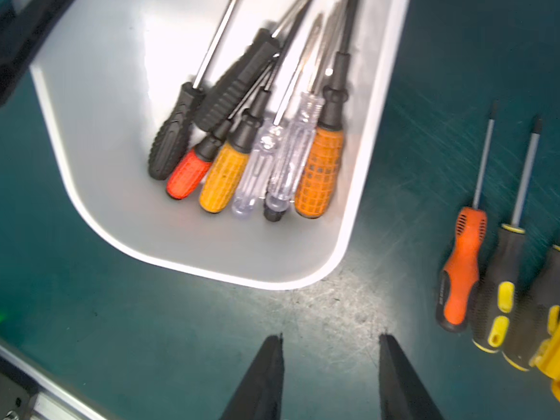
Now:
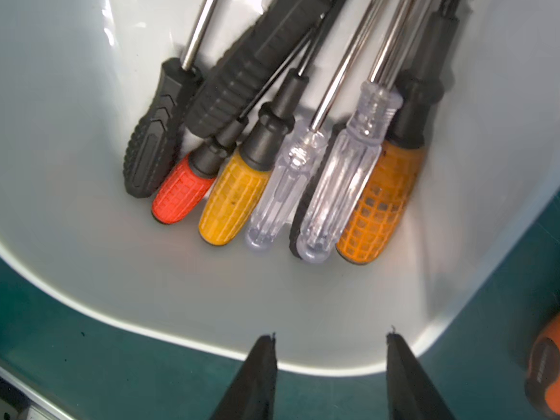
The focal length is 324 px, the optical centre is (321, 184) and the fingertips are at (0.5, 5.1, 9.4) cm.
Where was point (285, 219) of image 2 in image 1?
[259, 194]
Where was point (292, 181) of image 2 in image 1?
[263, 159]
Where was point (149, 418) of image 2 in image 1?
[149, 391]
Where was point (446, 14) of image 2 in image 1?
[343, 52]
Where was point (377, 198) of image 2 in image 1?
[316, 164]
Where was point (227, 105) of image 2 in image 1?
[221, 108]
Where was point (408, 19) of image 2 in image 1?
[325, 56]
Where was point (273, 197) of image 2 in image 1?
[251, 172]
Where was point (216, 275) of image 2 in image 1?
[210, 233]
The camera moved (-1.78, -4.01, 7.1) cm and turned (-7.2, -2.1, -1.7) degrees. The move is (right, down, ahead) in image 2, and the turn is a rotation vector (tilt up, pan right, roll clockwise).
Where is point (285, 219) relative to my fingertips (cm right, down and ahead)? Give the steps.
Match in image 1: (259, 194)
Lens distortion: small
Corrected for the turn = (259, 194) rotated by (7.2, 2.1, 1.7) degrees = (271, 152)
Disparity in y = 152 - 219 = -67 px
Pixels from centre = 152 - 184 = -32 px
Depth = (focal length * move down - pixels from centre * move ahead) / disparity = (324 * (-4.01) - (-32) * 7.1) / (-67) = (-1299.24 - (-227.2)) / (-67) = -1072.04 / (-67) = 16.0 cm
Right of the camera = (x - centre x) * depth / focal length = (285 - 321) * 16.0 / 324 = -1.8 cm
Down from the camera = (y - centre y) * depth / focal length = (219 - 184) * 16.0 / 324 = 1.7 cm
From the fingertips = (right, down, depth) - fingertips = (-1.8, 1.7, 16.0) - (0.5, 5.1, 9.4) = (-2.3, -3.4, 6.6) cm
Would the fingertips close on that exact spot? no
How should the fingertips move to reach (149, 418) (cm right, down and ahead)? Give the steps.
Match in image 1: (149, 391)
Lens distortion: small
Corrected for the turn = (149, 391) rotated by (7.2, 2.1, 1.7) degrees = (170, 330)
Disparity in y = 330 - 418 = -88 px
Pixels from centre = 330 - 184 = 146 px
Depth = (focal length * move down - pixels from centre * move ahead) / disparity = (324 * (-4.01) - 146 * 7.1) / (-88) = (-1299.24 - 1036.6) / (-88) = -2335.84 / (-88) = 26.5 cm
Right of the camera ~ -14.0 cm
Down from the camera ~ 17.9 cm
From the fingertips = (right, down, depth) - fingertips = (-14.0, 17.9, 26.5) - (0.5, 5.1, 9.4) = (-14.5, 12.8, 17.1) cm
Would the fingertips close on that exact spot? no
